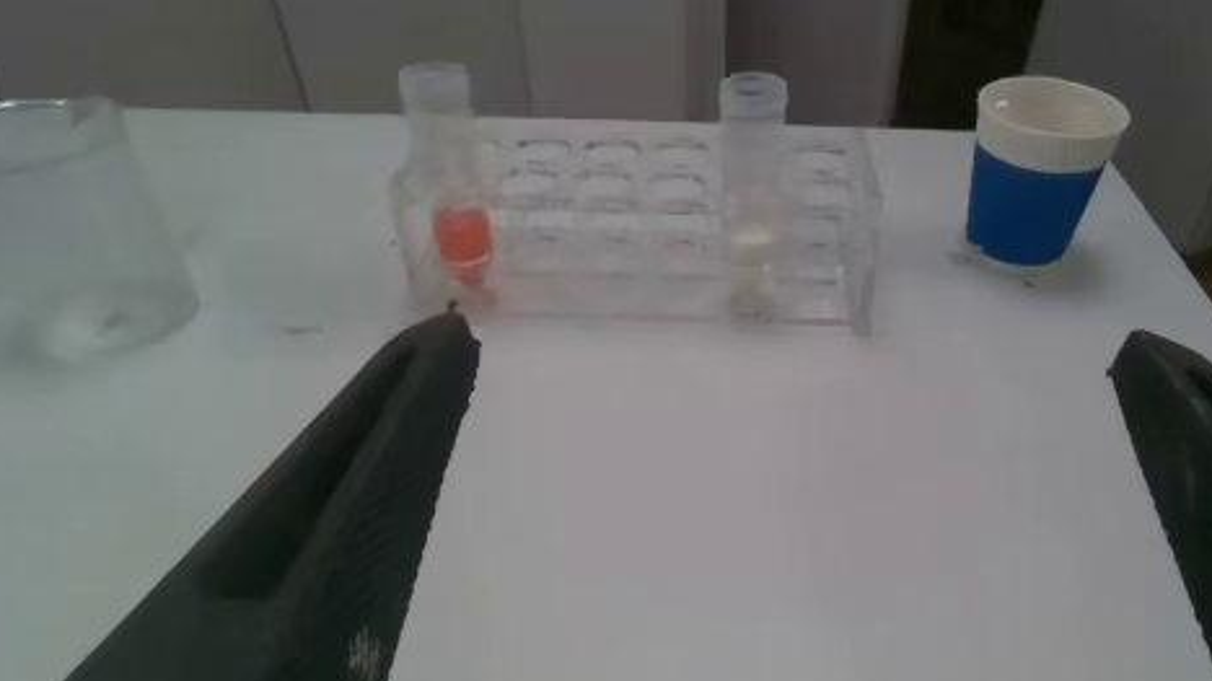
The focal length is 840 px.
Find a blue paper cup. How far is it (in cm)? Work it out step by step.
Position in the image: (1044, 195)
Opposite edges: (982, 257), (1065, 82)
Apparent size = sqrt((1065 - 982)**2 + (257 - 82)**2) = 194 px
Physical size ~ 10.5 cm
Depth = focal length * physical size / apparent size = 840 * 10.5 / 194 = 45.5 cm
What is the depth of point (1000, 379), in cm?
41.6
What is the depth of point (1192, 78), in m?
1.46
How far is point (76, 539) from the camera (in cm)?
33.4
